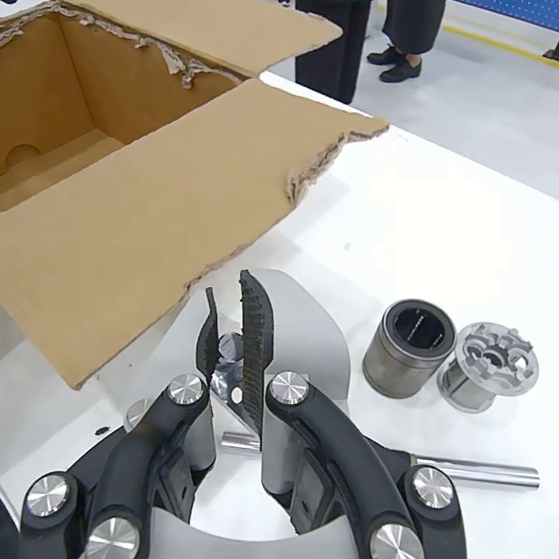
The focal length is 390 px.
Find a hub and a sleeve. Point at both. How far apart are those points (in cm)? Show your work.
Hub: at (486, 364), depth ≈ 26.0 cm
Sleeve: at (407, 347), depth ≈ 25.6 cm
Gap across the image ≈ 5.8 cm
Depth gap = 26.0 − 25.6 = 0.4 cm
Straight-line distance = √(gap across the image² + depth gap²) = √(5.8² + 0.4²) = 5.8 cm
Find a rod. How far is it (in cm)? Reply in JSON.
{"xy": [479, 473], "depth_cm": 26.3}
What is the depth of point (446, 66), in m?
2.098
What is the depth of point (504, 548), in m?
0.246
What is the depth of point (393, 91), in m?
1.920
